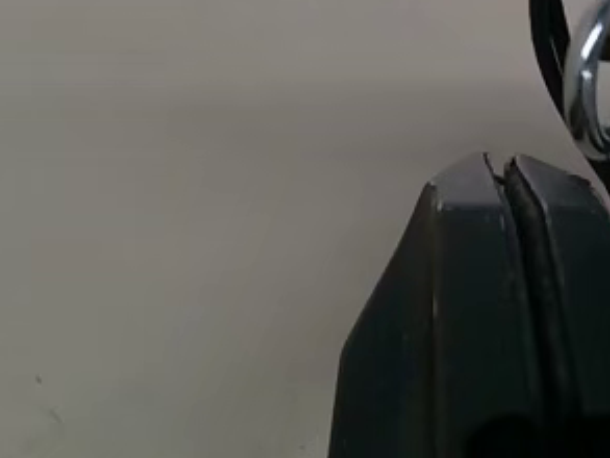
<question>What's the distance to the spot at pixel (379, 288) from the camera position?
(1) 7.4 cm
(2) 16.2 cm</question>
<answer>(1) 7.4 cm</answer>
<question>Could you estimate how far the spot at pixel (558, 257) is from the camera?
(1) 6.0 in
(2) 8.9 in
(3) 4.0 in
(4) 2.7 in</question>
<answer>(4) 2.7 in</answer>
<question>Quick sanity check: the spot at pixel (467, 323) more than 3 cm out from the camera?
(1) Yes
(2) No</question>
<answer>(1) Yes</answer>
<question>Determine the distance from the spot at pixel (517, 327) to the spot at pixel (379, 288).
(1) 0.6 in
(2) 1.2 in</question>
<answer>(1) 0.6 in</answer>
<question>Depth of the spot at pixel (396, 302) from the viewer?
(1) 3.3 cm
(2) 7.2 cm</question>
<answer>(2) 7.2 cm</answer>
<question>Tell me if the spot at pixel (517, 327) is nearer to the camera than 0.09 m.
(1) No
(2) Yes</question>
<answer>(2) Yes</answer>
